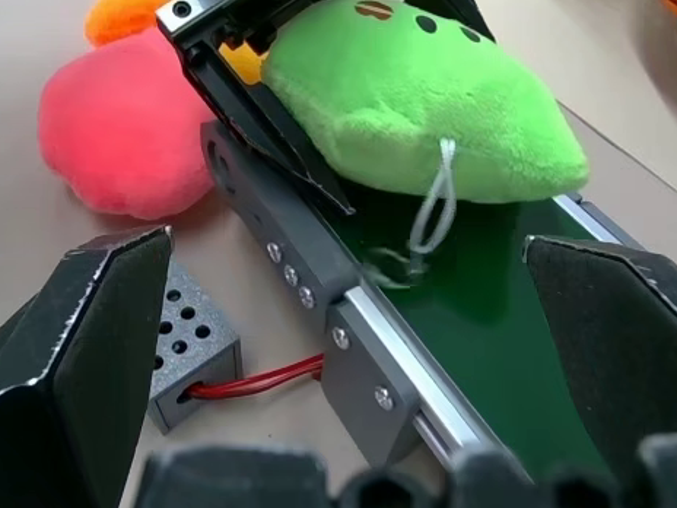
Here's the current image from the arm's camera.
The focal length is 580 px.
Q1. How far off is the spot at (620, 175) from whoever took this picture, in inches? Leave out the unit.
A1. 12.7

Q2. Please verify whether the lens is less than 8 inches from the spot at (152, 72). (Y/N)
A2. N

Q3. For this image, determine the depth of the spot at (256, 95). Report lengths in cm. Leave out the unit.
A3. 18.5

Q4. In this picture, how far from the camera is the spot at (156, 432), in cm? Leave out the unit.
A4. 22.1

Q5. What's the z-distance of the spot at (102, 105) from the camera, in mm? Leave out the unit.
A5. 248

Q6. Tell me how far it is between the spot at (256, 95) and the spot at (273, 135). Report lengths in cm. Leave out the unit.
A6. 1.4

